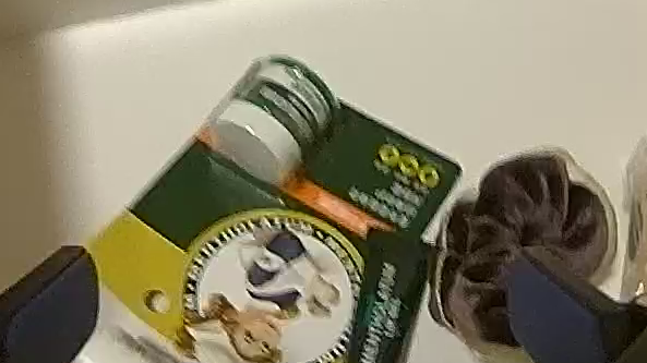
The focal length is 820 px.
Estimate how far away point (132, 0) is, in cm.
32.9
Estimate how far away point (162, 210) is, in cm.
28.1
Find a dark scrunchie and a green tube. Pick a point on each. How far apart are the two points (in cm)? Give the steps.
Dark scrunchie: pixel (531, 202), depth ~ 24.0 cm
Green tube: pixel (392, 285), depth ~ 26.4 cm
Gap in the image plane ~ 5.1 cm
Depth gap = 26.4 - 24.0 = 2.4 cm
Straight-line distance = sqrt(gap in the image plane**2 + depth gap**2) = sqrt(5.1**2 + 2.4**2) = 5.6 cm
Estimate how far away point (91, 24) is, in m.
0.334
